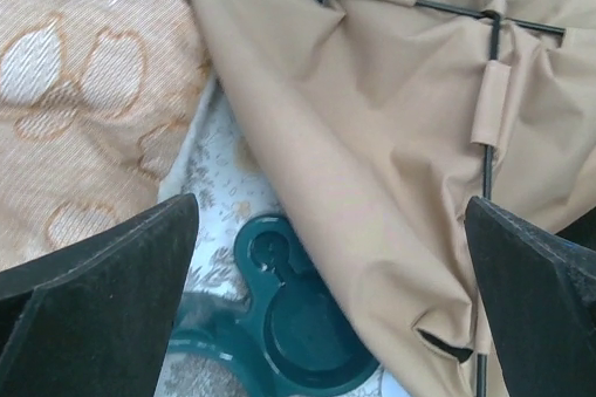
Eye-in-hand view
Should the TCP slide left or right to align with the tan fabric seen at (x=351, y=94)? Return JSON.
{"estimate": "right"}

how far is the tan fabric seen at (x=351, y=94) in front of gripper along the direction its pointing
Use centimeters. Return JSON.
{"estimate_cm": 21.5}

